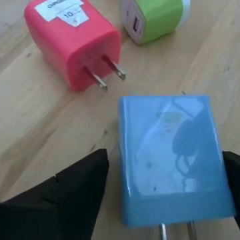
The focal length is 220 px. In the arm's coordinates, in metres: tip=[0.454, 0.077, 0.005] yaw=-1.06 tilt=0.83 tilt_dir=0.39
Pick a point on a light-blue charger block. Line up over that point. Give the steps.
Light-blue charger block: at (168, 147)
Going straight down, the gripper lands at: (160, 157)
Error right in the picture ≈ -0.001 m
Error up in the picture ≈ -0.003 m
Picture right, in the arm's axes = (cos(yaw), sin(yaw)) = (cos(-1.06), sin(-1.06)) = (0.489, -0.872)
Picture up, in the arm's axes = (-sin(yaw), cos(yaw)) = (0.872, 0.489)
Move = error right * picture right + error up * picture up = -0.001 * (0.489, -0.872) + (-0.003) * (0.872, 0.489) = (-0.003, -0.001) m
Target = tip + move = (0.454, 0.077) + (-0.003, -0.001) = (0.451, 0.076) m
Distance to move = sqrt((-0.003)^2 + (-0.001)^2) = 0.003 m
Lined up before moving (within 0.02 m)? 0.003 < 0.02, so yes
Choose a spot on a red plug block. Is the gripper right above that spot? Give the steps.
Red plug block: at (75, 43)
Going straight down, the gripper lands at: (160, 157)
Error right in the picture ≈ -0.045 m
Error up in the picture ≈ 0.043 m
Picture right, in the arm's axes = (cos(yaw), sin(yaw)) = (cos(-1.06), sin(-1.06)) = (0.489, -0.872)
Picture up, in the arm's axes = (-sin(yaw), cos(yaw)) = (0.872, 0.489)
Move = error right * picture right + error up * picture up = -0.045 * (0.489, -0.872) + 0.043 * (0.872, 0.489) = (0.015, 0.060) m
Target = tip + move = (0.454, 0.077) + (0.015, 0.060) = (0.469, 0.137) m
Distance to move = sqrt(0.015^2 + 0.060^2) = 0.062 m
Lined up (within 0.02 m)? 0.062 >= 0.02, so no
